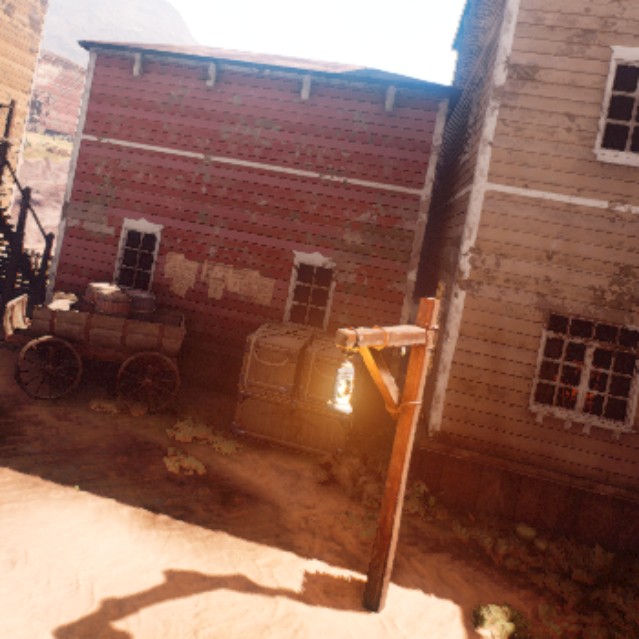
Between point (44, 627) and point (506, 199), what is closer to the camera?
point (44, 627)

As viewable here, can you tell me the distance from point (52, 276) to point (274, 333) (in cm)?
580

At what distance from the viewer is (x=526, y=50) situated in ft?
28.2

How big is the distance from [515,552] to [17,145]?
18804 millimetres

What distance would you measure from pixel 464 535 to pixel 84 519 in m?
5.12

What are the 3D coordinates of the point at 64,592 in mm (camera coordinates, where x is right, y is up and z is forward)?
(-2511, -2592, 6024)

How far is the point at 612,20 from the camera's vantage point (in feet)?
27.7

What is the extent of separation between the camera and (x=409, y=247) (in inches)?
476

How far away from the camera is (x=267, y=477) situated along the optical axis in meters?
9.51

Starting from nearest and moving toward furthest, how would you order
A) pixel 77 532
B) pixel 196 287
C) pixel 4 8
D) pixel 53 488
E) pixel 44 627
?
pixel 44 627
pixel 77 532
pixel 53 488
pixel 196 287
pixel 4 8

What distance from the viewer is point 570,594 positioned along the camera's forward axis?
795 centimetres

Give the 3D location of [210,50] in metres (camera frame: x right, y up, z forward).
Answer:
(-2.63, 6.55, 13.11)

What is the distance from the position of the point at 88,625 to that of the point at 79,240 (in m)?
9.22

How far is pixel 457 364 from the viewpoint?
9407 millimetres

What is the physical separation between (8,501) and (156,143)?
801cm

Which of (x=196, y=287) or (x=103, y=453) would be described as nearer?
(x=103, y=453)

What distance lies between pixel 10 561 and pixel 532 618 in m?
5.79

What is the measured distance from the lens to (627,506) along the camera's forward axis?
9.51 meters

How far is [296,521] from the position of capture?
27.7 ft

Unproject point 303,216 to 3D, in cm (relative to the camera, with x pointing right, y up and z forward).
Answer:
(-36, 226, 1225)

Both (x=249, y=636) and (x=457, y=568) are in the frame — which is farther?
(x=457, y=568)

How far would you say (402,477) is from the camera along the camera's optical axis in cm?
668

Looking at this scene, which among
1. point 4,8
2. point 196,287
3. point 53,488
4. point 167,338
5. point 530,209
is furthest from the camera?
point 4,8
